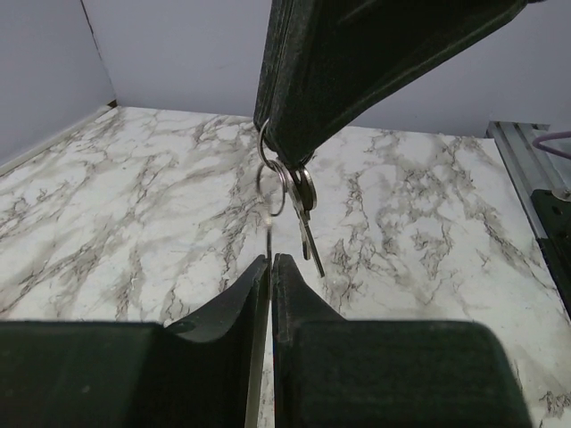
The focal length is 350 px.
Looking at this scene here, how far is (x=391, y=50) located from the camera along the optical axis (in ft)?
0.315

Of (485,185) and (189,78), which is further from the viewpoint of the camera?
(189,78)

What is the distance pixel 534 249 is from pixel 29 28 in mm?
781

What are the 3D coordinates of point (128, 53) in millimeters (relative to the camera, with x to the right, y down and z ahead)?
(-318, -327, 686)

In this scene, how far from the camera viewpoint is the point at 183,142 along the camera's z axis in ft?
1.887

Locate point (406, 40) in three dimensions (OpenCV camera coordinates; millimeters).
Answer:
(33, -50, 97)

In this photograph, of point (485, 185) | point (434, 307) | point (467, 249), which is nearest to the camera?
point (434, 307)

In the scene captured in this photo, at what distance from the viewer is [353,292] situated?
1.079 feet

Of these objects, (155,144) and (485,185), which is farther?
(155,144)

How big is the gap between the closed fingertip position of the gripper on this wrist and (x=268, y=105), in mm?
72

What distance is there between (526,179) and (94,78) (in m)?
0.784

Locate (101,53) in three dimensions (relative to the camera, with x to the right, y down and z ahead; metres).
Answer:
(-0.379, -0.335, 0.700)

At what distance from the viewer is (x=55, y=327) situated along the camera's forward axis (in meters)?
0.033

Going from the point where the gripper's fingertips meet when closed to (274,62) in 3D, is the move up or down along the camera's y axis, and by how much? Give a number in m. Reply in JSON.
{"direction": "up", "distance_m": 0.061}

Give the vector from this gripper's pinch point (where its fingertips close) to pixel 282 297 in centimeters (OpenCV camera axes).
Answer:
(0.5, 0.3, -5.4)

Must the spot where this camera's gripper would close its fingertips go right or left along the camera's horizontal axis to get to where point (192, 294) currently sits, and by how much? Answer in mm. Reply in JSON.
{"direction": "left", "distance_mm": 84}

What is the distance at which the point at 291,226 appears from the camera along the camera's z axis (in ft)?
1.330

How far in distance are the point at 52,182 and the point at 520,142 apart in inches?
28.00

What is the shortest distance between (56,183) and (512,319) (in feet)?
1.869

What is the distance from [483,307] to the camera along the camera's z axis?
12.32 inches

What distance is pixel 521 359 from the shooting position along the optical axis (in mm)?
274

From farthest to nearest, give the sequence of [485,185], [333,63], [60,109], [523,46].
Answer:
[60,109], [523,46], [485,185], [333,63]

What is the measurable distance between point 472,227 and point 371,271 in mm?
143

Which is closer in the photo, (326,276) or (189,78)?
(326,276)

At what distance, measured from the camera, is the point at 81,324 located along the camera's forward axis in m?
0.034

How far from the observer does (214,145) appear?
1.853 feet

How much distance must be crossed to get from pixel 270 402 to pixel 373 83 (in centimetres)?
23.3
